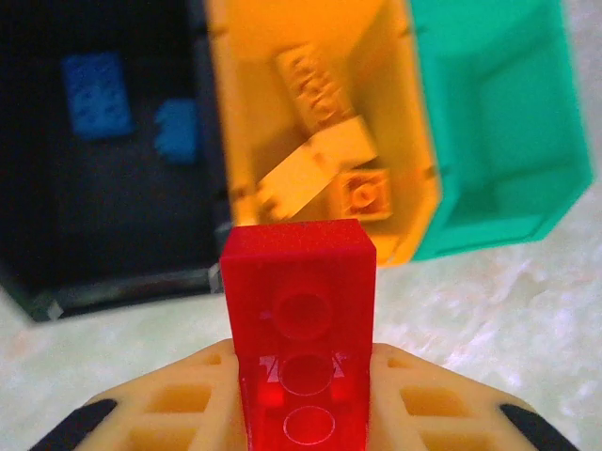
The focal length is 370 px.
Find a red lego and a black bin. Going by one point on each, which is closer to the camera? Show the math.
Red lego: pixel (299, 319), depth: about 7.6 cm
Black bin: pixel (122, 291), depth: about 21.3 cm
Comparison: 7.6 < 21.3
Answer: red lego
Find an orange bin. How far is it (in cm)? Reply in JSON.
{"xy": [235, 113], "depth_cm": 19.6}
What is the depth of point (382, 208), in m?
0.25
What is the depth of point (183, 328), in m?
0.26
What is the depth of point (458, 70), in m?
0.32
